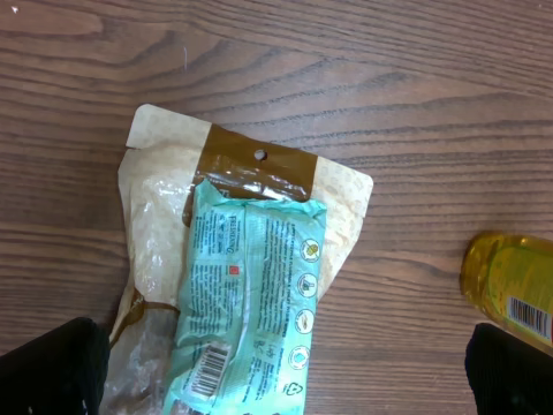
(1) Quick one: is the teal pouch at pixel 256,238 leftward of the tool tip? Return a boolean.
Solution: true
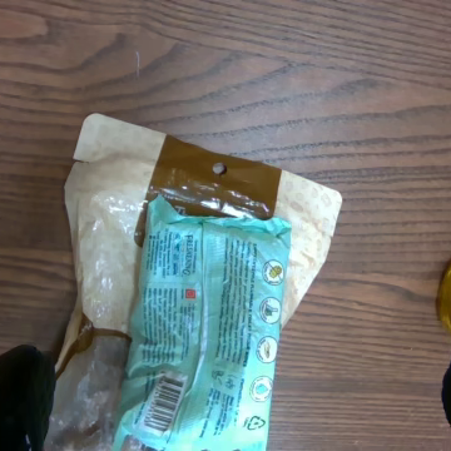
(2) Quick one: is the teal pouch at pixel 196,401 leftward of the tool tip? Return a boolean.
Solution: true
